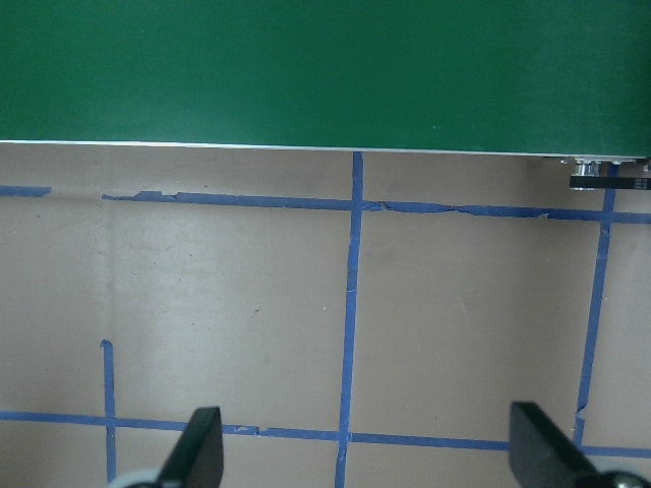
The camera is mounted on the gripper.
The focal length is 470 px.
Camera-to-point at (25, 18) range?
I'd estimate 14.8 inches.
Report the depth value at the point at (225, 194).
18.1 inches or so.
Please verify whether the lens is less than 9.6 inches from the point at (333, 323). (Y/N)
N.
